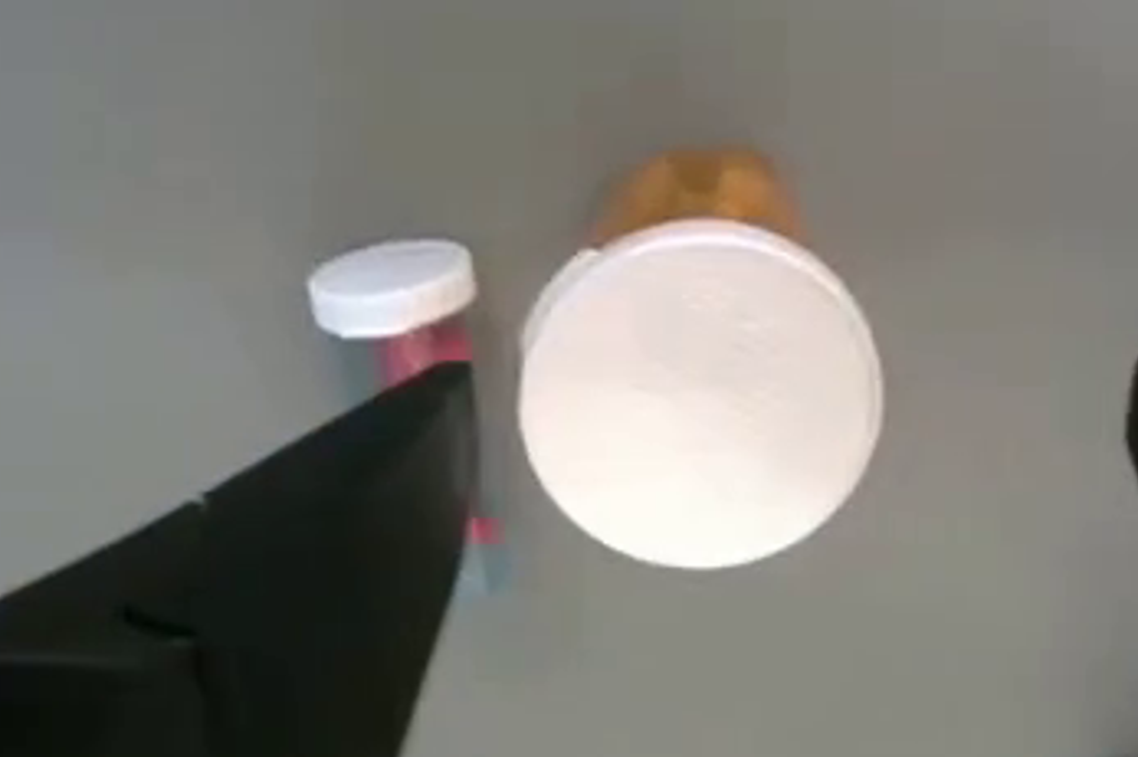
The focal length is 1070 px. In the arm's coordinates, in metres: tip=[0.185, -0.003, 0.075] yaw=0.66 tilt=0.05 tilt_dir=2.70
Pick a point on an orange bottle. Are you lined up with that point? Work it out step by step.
Orange bottle: at (693, 381)
Where the gripper would land: (816, 338)
Error right in the picture ≈ -0.014 m
Error up in the picture ≈ -0.005 m
Picture right, in the arm's axes = (cos(yaw), sin(yaw)) = (cos(0.66), sin(0.66)) = (0.790, 0.613)
Picture up, in the arm's axes = (-sin(yaw), cos(yaw)) = (-0.613, 0.790)
Move = error right × picture right + error up × picture up = -0.014 × (0.790, 0.613) + (-0.005) × (-0.613, 0.790) = (-0.008, -0.013) m
Target = tip + move = (0.185, -0.003) + (-0.008, -0.013) = (0.177, -0.016) m
Length of the move = √((-0.008)² + (-0.013)²) = 0.015 m
Lined up (within 0.02 m)? 0.015 < 0.02, so yes
